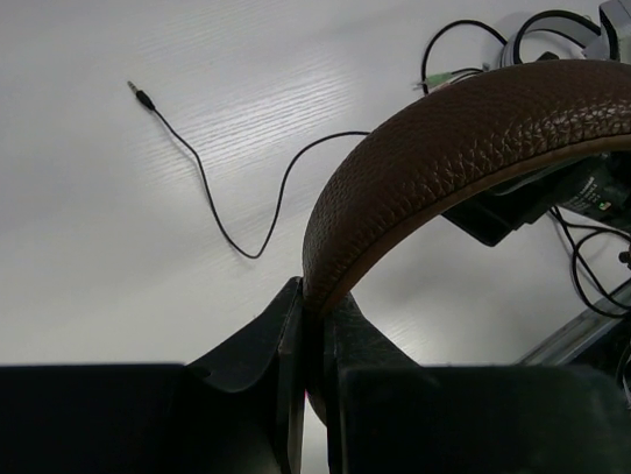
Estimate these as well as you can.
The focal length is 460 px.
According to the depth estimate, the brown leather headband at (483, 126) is 9.0 centimetres from the camera.
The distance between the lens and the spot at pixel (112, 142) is 41.4 centimetres.
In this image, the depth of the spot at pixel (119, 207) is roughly 41.1 centimetres.
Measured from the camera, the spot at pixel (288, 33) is 47.3 centimetres away.
